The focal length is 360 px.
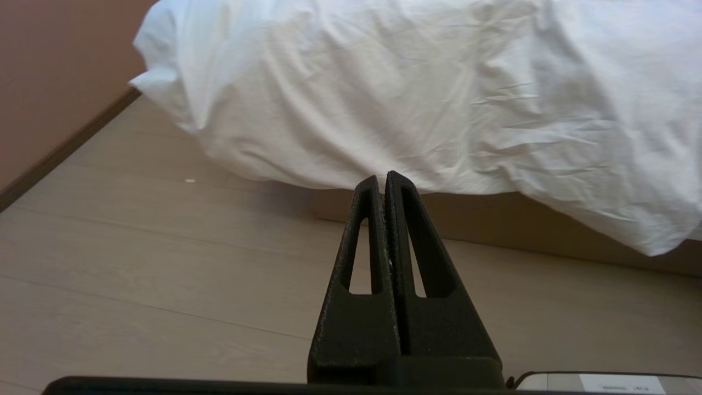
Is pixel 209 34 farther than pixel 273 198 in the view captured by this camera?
No

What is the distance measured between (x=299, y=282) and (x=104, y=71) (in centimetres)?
110.6

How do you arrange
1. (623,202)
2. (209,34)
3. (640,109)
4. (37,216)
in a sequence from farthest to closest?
(37,216) → (209,34) → (623,202) → (640,109)

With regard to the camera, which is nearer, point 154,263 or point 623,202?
point 623,202

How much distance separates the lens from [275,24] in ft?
1.77

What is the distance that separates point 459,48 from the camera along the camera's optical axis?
50.8cm

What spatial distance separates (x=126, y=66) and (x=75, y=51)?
0.22 m

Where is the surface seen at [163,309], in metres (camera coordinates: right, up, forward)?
(-0.434, -0.243, 0.818)

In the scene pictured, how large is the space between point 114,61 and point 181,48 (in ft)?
3.25

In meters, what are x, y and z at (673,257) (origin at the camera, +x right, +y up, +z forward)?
(0.749, -0.126, 0.834)

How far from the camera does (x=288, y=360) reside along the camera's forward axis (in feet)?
2.42

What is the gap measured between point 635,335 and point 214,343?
2.967ft

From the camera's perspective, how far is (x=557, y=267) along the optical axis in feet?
2.92

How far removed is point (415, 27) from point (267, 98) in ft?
0.82

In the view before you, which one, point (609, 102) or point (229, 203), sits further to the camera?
point (229, 203)

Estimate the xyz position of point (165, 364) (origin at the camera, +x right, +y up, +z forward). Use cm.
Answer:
(-38.3, -33.0, 73.0)

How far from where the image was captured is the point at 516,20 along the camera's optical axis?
492 millimetres

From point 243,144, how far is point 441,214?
0.50m

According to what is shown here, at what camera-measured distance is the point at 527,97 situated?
517 mm

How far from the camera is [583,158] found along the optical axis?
1.638 ft

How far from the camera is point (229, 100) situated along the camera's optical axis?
1.933 ft

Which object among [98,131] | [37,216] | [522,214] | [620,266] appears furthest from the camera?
[98,131]

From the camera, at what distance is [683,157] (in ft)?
1.53
